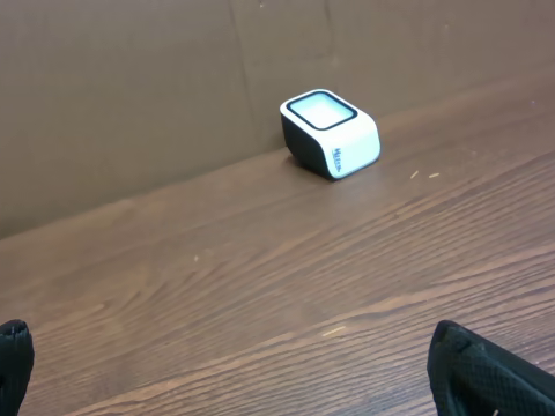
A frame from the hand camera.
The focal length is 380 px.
sideways move needed to align with the scanner (cm)? Round it. Just the number. Positive means right.
13
what's the forward distance to the scanner from the fingertips along the tool axis
Report lengths in cm. Round it. Just the number.
41
